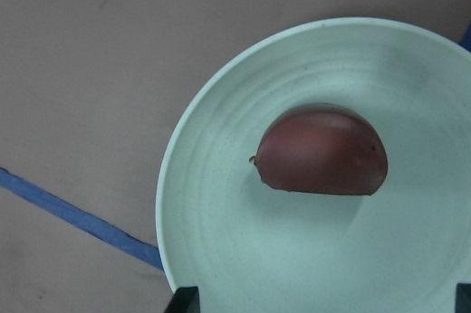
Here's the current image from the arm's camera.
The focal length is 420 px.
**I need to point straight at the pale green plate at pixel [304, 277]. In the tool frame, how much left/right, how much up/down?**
Aligning the claw with the pale green plate at pixel [304, 277] in the gripper's own frame takes 0.5 centimeters left and 2.6 centimeters down.

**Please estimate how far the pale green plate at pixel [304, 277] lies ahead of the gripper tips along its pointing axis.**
For the fingertips to be even with the pale green plate at pixel [304, 277], the arm must advance 7.6 centimeters.

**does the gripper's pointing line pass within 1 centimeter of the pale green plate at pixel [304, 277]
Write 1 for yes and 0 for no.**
0

